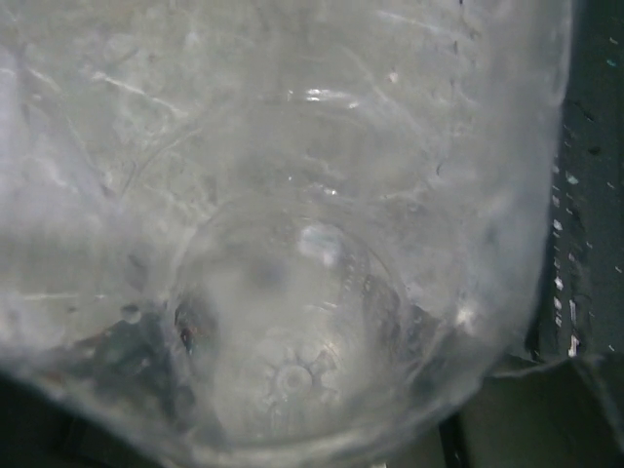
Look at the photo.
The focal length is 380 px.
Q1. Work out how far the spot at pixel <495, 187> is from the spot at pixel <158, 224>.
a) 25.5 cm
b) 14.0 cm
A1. a)

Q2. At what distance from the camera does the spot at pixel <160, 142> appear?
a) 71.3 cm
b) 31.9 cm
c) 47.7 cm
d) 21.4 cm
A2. b)

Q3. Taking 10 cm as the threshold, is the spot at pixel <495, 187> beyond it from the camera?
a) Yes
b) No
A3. a)

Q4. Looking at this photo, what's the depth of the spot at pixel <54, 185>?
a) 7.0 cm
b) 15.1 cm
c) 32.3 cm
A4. c)

